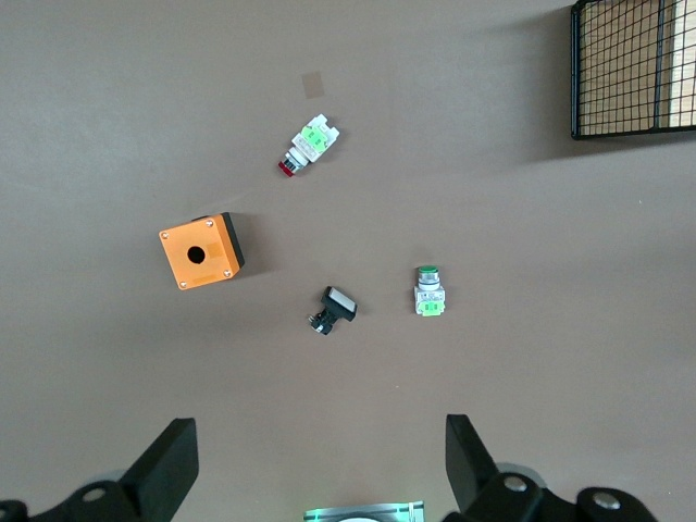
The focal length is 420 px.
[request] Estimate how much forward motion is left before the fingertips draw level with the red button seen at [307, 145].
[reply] 0.368 m
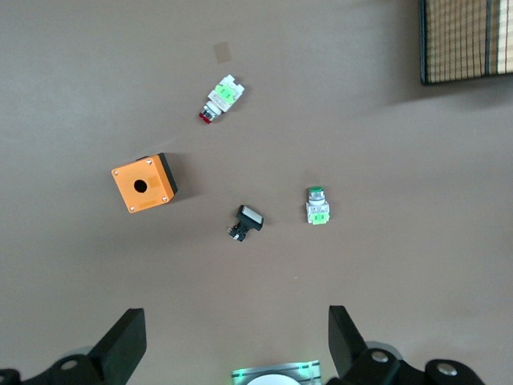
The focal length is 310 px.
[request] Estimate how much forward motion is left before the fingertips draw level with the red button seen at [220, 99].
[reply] 0.352 m
